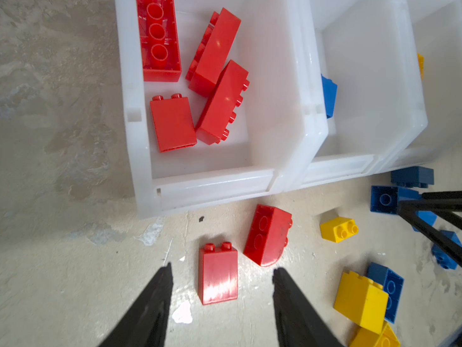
### A helper must lay a rope straight from the camera to one object. Which requires the longest rope, the blue brick at <415, 176> or the long red lego at <218, 114>?
The blue brick

### Suppose the long red lego at <218, 114> and the blue brick at <415, 176> were shifted, keeping their distances from the camera, so it looked straight through both. Which would be at the back, the long red lego at <218, 114> or the blue brick at <415, 176>?
The blue brick

### If the long red lego at <218, 114> were pushed toward the right edge of the photo, would it get horizontally farther from the blue brick at <415, 176>?
No

### If the blue brick at <415, 176> had been mistakenly moved to exactly where the long red lego at <218, 114> is, which way would it need to go back in the image, right or left?
Right

